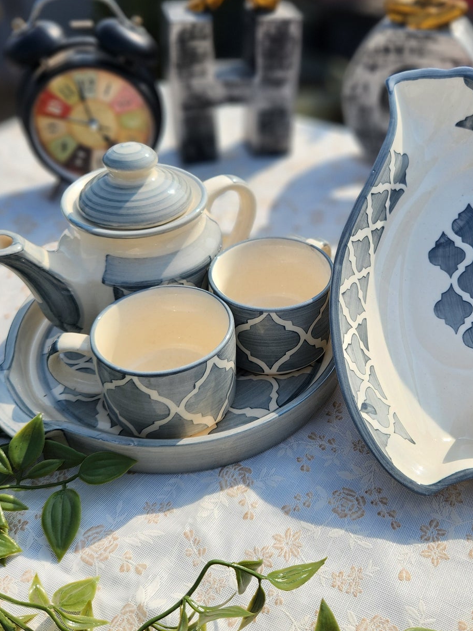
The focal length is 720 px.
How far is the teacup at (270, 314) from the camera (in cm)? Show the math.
Edge pixels: (272, 237), (272, 375)
True size: about 12.5 cm
Size in the image = 375 - 237 = 138 px
Distance from the camera = focal length * true size / size in the image = 720 * 12.5 / 138 = 65.2 cm
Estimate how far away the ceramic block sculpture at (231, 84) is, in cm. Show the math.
Edge pixels: (184, 0), (184, 162)
True size: about 22.5 cm
Size in the image = 162 - 0 = 162 px
Distance from the camera = focal length * true size / size in the image = 720 * 22.5 / 162 = 100.0 cm
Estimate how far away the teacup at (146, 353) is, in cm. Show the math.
Edge pixels: (56, 349), (235, 349)
True size: about 14.2 cm
Size in the image = 235 - 56 = 179 px
Distance from the camera = focal length * true size / size in the image = 720 * 14.2 / 179 = 57.1 cm
